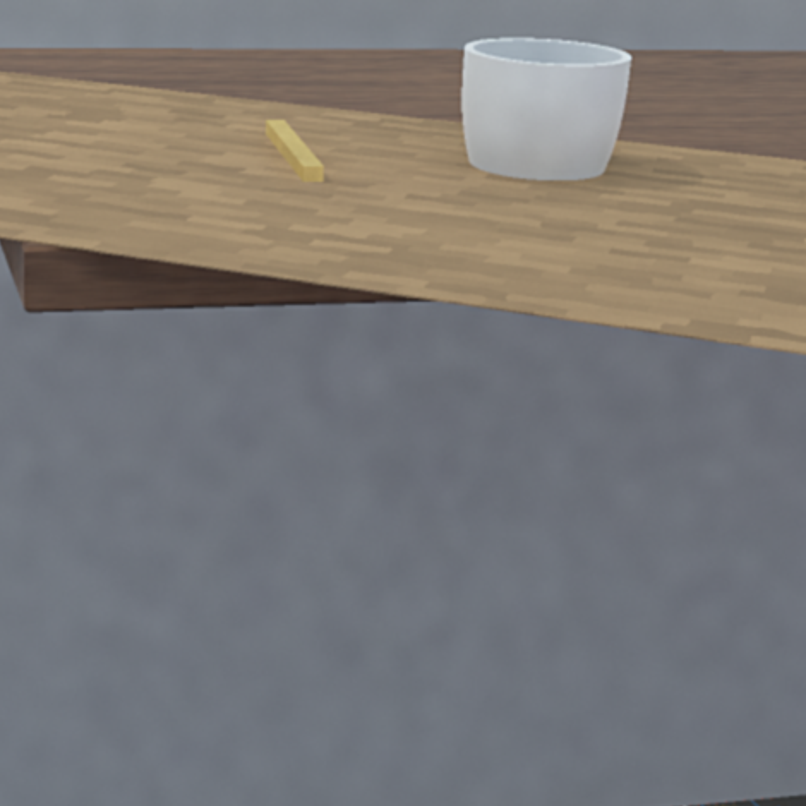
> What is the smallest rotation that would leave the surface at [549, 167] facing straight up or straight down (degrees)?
75
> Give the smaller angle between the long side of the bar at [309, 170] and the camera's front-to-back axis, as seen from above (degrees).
15
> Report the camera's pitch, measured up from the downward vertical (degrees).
70
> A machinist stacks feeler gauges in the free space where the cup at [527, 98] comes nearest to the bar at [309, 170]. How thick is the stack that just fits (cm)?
8.2
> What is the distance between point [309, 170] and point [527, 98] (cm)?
11.3
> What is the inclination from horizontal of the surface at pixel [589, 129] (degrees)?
83
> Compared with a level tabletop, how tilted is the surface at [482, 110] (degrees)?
85
